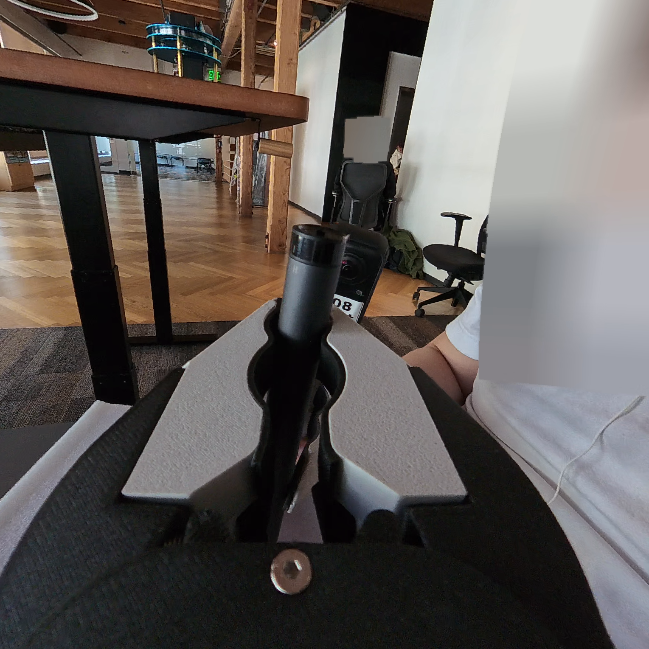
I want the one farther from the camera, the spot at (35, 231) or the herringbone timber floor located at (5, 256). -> spot at (35, 231)
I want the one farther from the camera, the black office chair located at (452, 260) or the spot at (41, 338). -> black office chair located at (452, 260)
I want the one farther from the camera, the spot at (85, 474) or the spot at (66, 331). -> spot at (66, 331)
